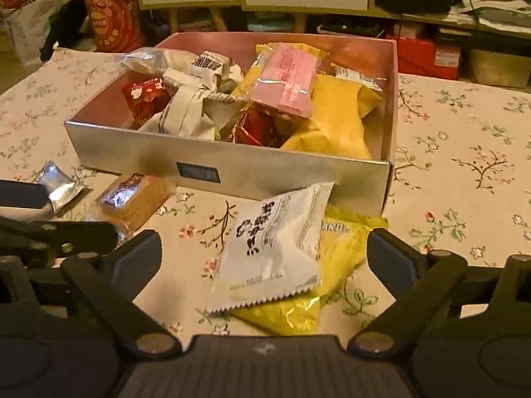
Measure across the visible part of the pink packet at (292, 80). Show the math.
Actual size ≈ 3.4 cm
Edge pixels: (262, 69), (311, 88)
Size in pixels = √((311 - 262)² + (88 - 69)²) = 53 px
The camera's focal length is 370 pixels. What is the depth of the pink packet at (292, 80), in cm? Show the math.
Depth = focal length · actual size / size in pixels = 370 · 3.4 / 53 = 23.7 cm
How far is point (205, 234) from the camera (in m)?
0.232
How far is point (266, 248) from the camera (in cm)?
17.3
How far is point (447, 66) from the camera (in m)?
0.964
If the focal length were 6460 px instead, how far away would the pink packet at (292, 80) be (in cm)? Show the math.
Depth = focal length · actual size / size in pixels = 6460 · 3.4 / 53 = 414.4 cm
